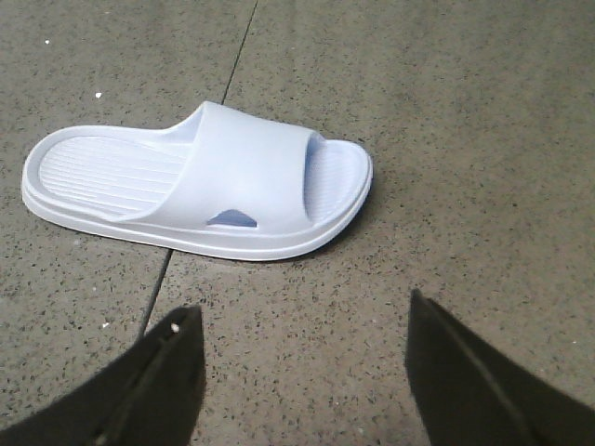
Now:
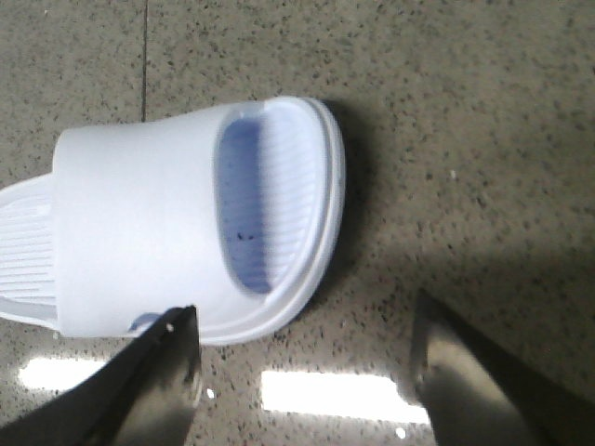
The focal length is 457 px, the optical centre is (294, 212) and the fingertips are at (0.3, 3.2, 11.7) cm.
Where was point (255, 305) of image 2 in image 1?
[307, 225]
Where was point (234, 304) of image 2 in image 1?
[295, 220]
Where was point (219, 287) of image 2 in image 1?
[292, 206]
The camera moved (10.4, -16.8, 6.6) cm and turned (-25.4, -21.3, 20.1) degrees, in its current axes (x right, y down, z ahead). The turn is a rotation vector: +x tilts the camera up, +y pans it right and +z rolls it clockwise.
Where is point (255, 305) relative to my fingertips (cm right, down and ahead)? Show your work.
Same point in image 1: (307, 225)
Lens distortion: small
Corrected for the turn = (307, 225) rotated by (25.4, 21.3, -20.1) degrees = (461, -37)
Parallax in y = -37 - 305 = -342 px
Pixels from centre = -37 - 212 = -249 px
Depth = (focal length * move down - pixels from centre * move ahead) / parallax = (457 * (-16.8) - (-249) * 6.6) / (-342) = (-7677.6 - (-1643.4)) / (-342) = -6034.2 / (-342) = 17.6 cm
Right of the camera = (x - centre x) * depth / focal length = (255 - 294) * 17.6 / 457 = -1.5 cm
Down from the camera = (y - centre y) * depth / focal length = (305 - 212) * 17.6 / 457 = 3.6 cm
From the fingertips = (right, down, depth) - fingertips = (-1.5, 3.6, 17.6) - (0.3, 3.2, 11.7) = (-1.8, 0.4, 5.9) cm
Is that point where the fingertips would close? no
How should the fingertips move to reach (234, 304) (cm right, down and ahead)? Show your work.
Same point in image 1: (295, 220)
Lens distortion: small
Corrected for the turn = (295, 220) rotated by (25.4, 21.3, -20.1) degrees = (445, -36)
Parallax in y = -36 - 304 = -340 px
Pixels from centre = -36 - 212 = -248 px
Depth = (focal length * move down - pixels from centre * move ahead) / parallax = (457 * (-16.8) - (-248) * 6.6) / (-340) = (-7677.6 - (-1636.8)) / (-340) = -6040.8 / (-340) = 17.8 cm
Right of the camera = (x - centre x) * depth / focal length = (234 - 294) * 17.8 / 457 = -2.3 cm
Down from the camera = (y - centre y) * depth / focal length = (304 - 212) * 17.8 / 457 = 3.6 cm
From the fingertips = (right, down, depth) - fingertips = (-2.3, 3.6, 17.8) - (0.3, 3.2, 11.7) = (-2.6, 0.4, 6.1) cm
Is that point where the fingertips would close? no
